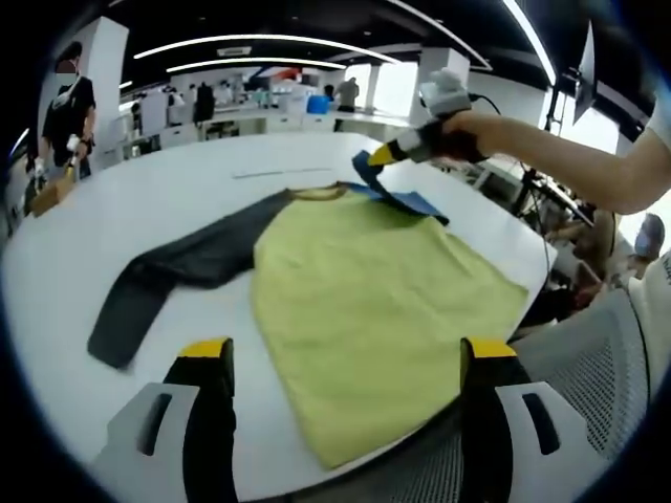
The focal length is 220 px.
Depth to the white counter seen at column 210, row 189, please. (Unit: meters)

The depth is 0.419m.

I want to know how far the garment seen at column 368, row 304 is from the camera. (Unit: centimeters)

Approximately 23.5cm.

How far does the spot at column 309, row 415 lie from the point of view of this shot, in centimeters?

It's 13.5cm away.

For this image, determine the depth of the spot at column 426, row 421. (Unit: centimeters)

Close to 13.5cm.

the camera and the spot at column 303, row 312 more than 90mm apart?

Yes.

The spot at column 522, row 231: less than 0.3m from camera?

No.

